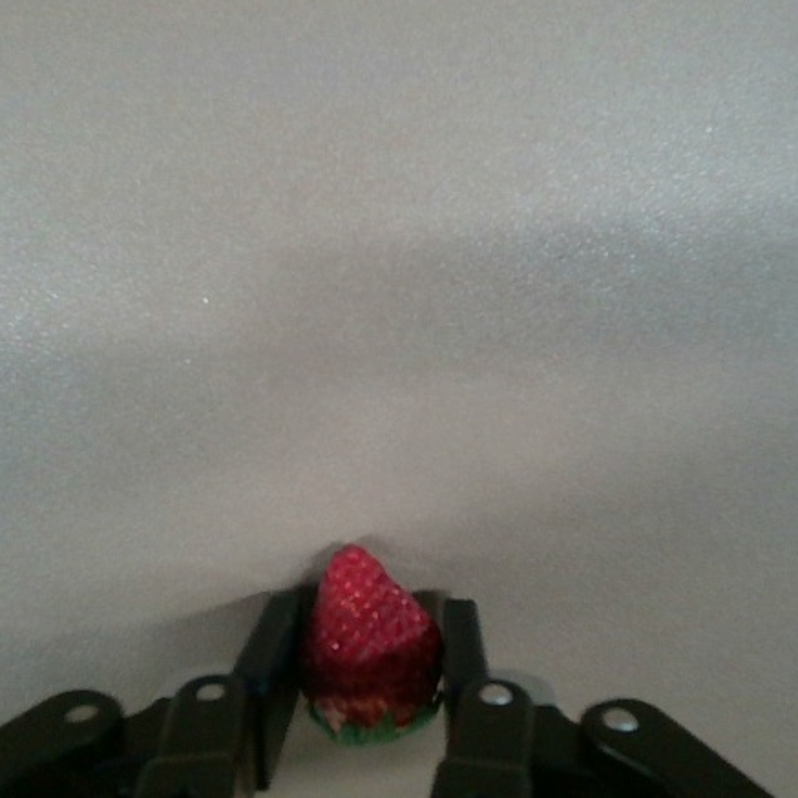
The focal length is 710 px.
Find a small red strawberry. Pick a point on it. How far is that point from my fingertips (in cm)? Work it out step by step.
Where the fingertips would meet: at (370, 666), depth: about 16.4 cm
Small red strawberry: at (369, 656), depth: about 13.7 cm
Forward = object depth - fingertip depth = 13.7 - 16.4 = -2.7 cm
Right of the fingertips: about 0.2 cm
Down from the fingertips: about -1.2 cm
Distance = sqrt(forward^2 + right^2 + down^2) = sqrt((-2.7)^2 + 0.2^2 + (-1.2)^2) = 3.0 cm
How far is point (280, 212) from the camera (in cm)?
14.6
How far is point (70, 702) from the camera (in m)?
0.11
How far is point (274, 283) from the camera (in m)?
0.15
